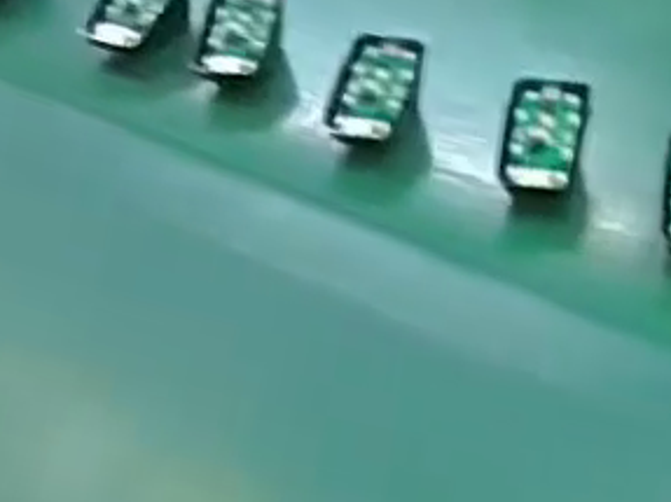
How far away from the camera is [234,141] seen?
2.453 feet

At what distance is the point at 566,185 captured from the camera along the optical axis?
66.5 cm

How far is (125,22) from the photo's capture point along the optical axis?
2.668 feet

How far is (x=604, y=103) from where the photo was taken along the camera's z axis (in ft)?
3.689

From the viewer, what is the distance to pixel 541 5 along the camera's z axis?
1097 millimetres

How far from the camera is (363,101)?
0.720 metres

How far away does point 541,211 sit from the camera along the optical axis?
67.7 cm

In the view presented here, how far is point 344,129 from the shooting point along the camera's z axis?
27.93 inches
